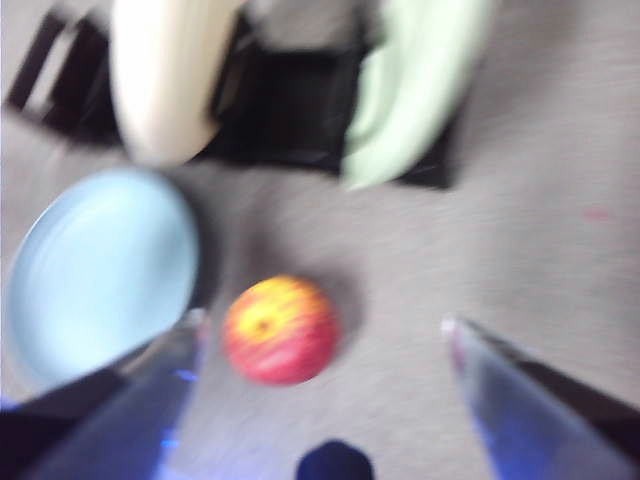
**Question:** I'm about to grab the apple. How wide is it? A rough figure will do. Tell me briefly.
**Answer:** About 7 cm.

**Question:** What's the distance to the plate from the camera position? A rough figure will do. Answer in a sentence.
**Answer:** The plate sits about 41 cm away.

